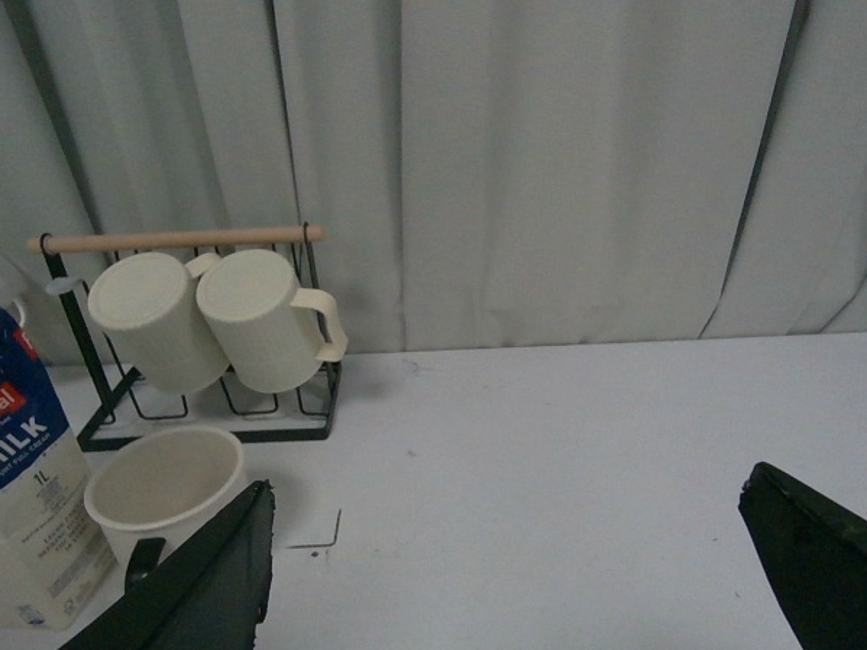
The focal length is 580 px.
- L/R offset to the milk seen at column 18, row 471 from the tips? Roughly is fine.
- Left 0.24 m.
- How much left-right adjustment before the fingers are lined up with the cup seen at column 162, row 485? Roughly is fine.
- Left 0.20 m.
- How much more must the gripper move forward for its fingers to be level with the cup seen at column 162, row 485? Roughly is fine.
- 0.23 m.
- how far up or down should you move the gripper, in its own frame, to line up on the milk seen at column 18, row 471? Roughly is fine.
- Down 0.15 m.
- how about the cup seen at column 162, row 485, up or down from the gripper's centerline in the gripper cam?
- Down.
